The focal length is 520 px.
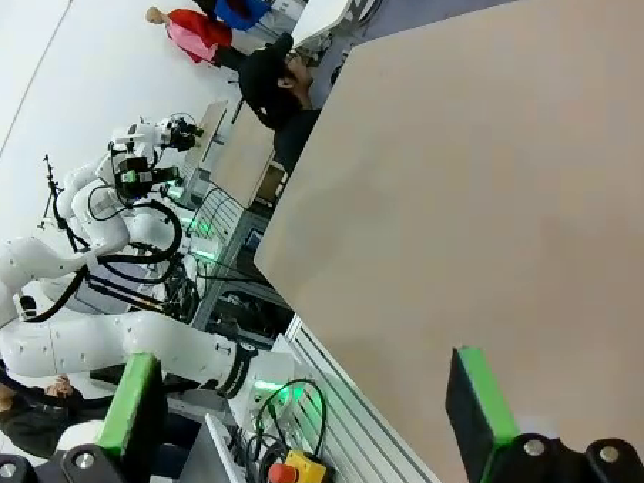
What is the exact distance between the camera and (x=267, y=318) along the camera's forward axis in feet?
8.73

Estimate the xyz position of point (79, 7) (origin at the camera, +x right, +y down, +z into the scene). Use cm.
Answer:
(-221.2, -214.2, 405.6)

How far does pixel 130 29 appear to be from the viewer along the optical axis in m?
4.35

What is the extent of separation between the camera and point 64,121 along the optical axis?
14.108ft

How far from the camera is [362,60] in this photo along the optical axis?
45.10 inches

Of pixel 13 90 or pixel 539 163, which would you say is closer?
pixel 539 163

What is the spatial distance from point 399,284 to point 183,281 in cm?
182.6

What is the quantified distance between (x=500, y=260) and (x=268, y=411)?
68.9cm

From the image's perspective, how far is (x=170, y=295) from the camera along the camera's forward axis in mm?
2510

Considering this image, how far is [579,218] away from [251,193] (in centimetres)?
180.9

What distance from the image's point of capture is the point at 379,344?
0.68 metres

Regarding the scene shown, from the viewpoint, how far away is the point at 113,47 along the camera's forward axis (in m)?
4.33

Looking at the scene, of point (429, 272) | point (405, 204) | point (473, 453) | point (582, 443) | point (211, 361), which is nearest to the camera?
point (473, 453)

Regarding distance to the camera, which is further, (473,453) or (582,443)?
(582,443)

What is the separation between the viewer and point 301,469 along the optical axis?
0.85 meters

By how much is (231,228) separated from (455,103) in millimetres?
1585

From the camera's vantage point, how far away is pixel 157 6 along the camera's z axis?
4398mm

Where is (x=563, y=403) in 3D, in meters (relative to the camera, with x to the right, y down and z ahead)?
(0.211, 0.142, 0.404)

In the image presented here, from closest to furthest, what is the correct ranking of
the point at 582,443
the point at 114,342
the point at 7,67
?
the point at 582,443, the point at 114,342, the point at 7,67

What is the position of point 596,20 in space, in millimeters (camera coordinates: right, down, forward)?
(334, -259, 523)

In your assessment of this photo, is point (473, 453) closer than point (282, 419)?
Yes

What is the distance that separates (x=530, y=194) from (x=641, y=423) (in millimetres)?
285

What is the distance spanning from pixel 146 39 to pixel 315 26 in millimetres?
3373
